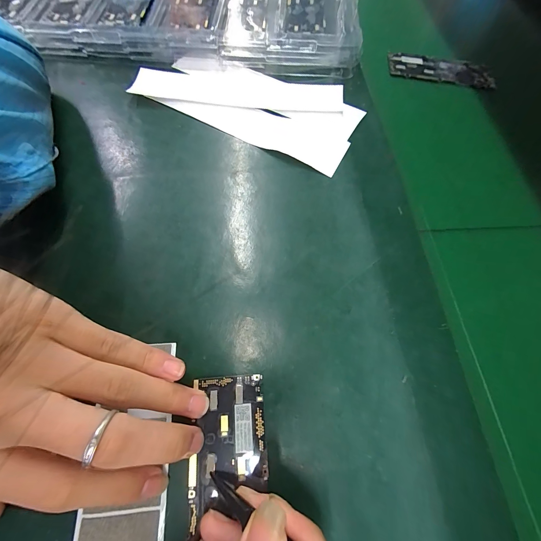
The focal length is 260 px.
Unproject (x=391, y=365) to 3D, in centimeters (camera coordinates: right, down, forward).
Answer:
(8.1, 6.3, 17.2)

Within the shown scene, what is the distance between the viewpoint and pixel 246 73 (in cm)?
29.0

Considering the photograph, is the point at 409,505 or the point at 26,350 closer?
the point at 26,350

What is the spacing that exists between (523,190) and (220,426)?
0.342 metres

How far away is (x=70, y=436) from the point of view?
0.344ft

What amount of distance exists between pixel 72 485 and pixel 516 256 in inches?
13.68

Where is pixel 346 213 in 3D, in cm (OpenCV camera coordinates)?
(6.4, -4.8, 21.7)

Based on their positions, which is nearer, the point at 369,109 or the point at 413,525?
the point at 413,525

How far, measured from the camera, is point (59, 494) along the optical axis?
0.108 metres

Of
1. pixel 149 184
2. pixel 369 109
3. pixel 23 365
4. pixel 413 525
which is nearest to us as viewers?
pixel 23 365

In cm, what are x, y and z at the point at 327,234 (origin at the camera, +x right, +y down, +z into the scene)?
(4.6, -2.9, 21.1)

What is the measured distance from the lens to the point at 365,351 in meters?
0.176

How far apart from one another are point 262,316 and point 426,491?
0.446 feet

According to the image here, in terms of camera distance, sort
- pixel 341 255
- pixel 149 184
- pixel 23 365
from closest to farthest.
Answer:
1. pixel 23 365
2. pixel 341 255
3. pixel 149 184

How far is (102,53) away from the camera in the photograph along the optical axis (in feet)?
0.911

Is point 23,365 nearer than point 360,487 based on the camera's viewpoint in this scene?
Yes

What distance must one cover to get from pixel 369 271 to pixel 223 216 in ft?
0.411

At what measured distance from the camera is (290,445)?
15.4cm

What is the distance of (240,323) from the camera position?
181 mm

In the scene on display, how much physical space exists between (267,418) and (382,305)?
0.110m

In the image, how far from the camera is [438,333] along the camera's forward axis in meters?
0.179

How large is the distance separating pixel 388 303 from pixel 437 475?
0.102 metres

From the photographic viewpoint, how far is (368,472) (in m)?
0.150
